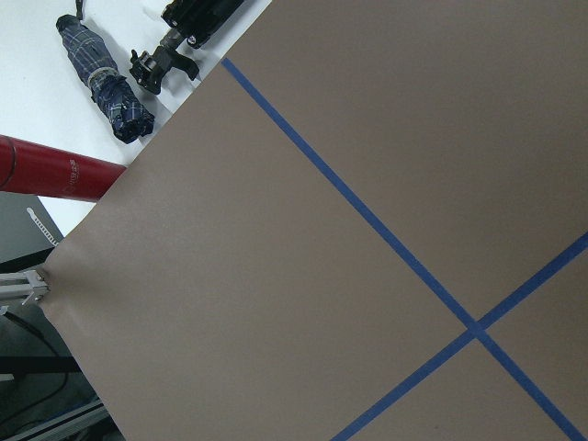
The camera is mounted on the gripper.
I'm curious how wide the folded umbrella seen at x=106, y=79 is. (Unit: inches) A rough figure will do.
2 inches

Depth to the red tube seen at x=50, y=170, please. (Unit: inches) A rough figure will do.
20 inches

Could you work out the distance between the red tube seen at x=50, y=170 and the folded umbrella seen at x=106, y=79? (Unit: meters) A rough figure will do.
0.18 meters

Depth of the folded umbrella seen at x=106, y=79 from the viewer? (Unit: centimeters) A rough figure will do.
62 centimeters

